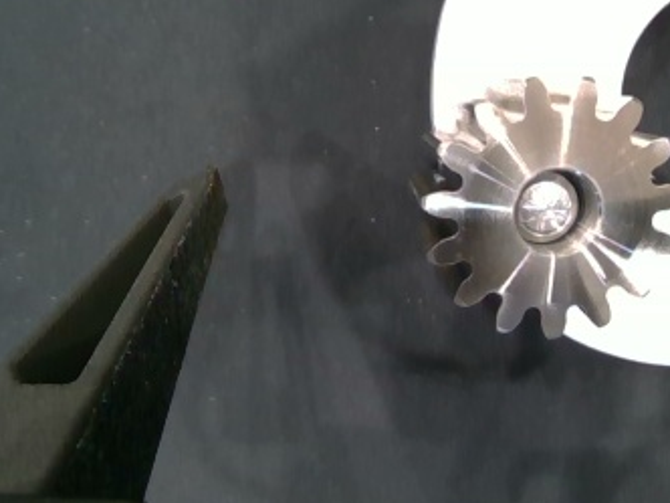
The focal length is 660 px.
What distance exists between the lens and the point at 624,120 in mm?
110

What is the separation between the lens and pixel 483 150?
0.374 feet

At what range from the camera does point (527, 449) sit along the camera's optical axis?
17.3cm

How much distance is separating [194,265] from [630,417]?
0.407 ft

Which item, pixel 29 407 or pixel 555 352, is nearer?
pixel 29 407

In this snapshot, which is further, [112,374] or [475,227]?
[475,227]

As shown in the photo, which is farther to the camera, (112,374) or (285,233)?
(285,233)

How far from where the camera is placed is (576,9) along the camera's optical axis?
0.132 meters

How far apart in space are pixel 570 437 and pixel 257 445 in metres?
0.082

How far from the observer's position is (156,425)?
0.097 metres

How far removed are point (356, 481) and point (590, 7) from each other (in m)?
0.130

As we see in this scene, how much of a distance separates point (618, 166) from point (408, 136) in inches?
2.12

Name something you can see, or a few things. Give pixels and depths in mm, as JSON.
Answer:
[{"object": "larger gear", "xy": [553, 207], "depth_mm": 116}]

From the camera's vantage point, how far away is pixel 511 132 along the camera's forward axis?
0.368 ft

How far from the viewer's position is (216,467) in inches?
6.93

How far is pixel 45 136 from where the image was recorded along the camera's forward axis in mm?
155

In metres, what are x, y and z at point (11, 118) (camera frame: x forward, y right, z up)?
(0.155, -0.072, 0.030)

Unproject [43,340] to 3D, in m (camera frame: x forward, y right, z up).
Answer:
(0.088, -0.036, -0.011)
